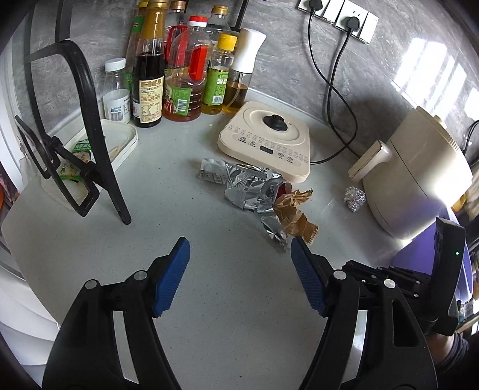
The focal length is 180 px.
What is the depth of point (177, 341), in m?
0.133
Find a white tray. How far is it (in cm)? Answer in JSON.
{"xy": [119, 141], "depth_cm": 24.5}
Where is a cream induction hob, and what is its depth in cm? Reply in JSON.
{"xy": [266, 138], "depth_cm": 33.3}
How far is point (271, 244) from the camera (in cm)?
23.3
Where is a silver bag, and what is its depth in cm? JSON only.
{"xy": [251, 186], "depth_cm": 21.9}
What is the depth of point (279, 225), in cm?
23.7
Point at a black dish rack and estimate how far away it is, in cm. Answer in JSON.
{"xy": [100, 145], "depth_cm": 10.4}
